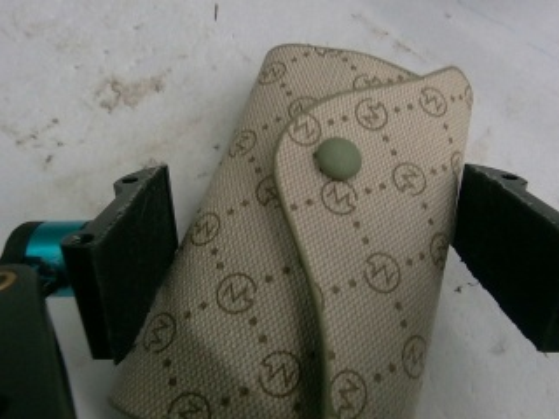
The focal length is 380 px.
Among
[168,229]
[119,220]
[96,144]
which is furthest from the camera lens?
[96,144]

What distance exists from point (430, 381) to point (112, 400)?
77 mm

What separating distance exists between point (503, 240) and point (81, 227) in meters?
0.082

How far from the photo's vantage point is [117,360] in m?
0.066

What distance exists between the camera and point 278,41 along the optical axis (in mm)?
140

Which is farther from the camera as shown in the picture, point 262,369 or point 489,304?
point 489,304

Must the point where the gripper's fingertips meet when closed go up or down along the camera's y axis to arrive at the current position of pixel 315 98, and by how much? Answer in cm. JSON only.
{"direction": "up", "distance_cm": 3.8}

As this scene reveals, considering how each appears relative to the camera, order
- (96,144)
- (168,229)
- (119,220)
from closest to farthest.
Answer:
(119,220) → (168,229) → (96,144)

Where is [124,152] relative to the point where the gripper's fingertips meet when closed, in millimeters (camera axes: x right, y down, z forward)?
(-58, -26, 4)

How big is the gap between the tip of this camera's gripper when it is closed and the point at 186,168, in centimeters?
4.4

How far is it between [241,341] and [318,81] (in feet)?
0.229

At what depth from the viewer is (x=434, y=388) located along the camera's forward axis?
0.097 metres

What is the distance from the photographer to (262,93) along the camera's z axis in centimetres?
10.5

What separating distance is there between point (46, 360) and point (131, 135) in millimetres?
89

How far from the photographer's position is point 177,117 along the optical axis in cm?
12.3

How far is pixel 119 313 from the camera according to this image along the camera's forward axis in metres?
0.066

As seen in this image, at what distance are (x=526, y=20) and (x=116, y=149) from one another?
169 millimetres

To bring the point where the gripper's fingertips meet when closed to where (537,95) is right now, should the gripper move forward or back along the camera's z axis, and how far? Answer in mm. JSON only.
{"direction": "forward", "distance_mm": 28}

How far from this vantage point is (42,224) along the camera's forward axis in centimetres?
7.1

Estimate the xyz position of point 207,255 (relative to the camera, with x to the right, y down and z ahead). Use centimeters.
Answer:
(-1.5, 1.0, 8.1)

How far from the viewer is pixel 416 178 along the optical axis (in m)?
0.085

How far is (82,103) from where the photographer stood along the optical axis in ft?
0.399

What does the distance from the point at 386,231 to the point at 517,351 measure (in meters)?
0.058

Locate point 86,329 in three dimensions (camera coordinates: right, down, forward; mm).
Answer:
(-32, 20, 63)

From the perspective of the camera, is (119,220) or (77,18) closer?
(119,220)

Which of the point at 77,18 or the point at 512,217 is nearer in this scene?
the point at 512,217

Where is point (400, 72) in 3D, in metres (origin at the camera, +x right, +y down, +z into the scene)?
(0.035, -0.039, 0.107)
